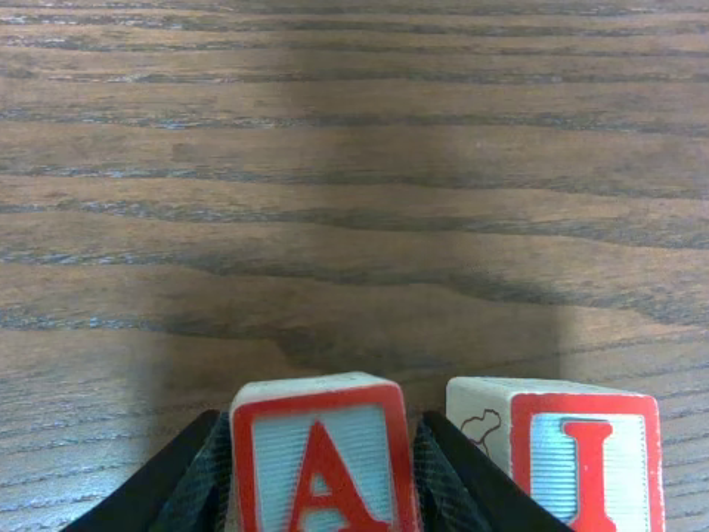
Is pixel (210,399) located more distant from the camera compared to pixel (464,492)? Yep.
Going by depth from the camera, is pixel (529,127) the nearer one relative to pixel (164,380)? Nope.
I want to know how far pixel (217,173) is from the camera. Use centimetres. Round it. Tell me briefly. Approximately 11 cm.
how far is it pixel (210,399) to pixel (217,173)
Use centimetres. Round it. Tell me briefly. Around 5 cm.
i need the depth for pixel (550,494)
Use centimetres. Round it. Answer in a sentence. Pixel (550,494) sits about 9 cm away.
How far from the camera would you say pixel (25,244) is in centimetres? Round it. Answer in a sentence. That's 10 cm.
